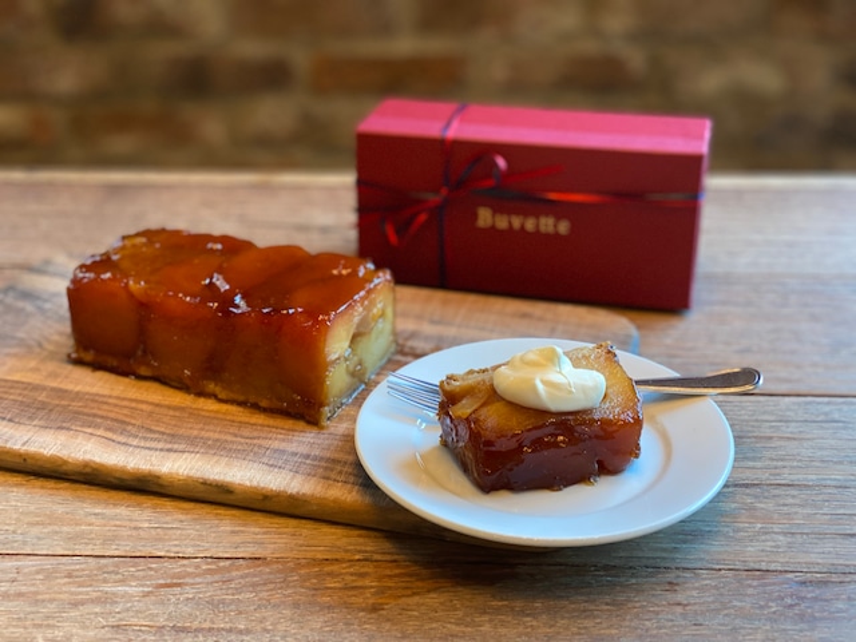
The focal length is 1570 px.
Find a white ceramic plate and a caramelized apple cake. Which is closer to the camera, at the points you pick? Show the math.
White ceramic plate: at (569, 510), depth: about 72.3 cm
Caramelized apple cake: at (234, 318), depth: about 82.5 cm
Compare the depths: 72.3 < 82.5
Closer to the camera: white ceramic plate
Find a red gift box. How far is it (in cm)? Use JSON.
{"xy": [534, 201], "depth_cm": 94.6}
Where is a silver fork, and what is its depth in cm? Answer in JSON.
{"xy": [660, 384], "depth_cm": 80.1}
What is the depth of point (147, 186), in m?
1.161
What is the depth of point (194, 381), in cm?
84.7
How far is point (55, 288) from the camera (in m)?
0.967
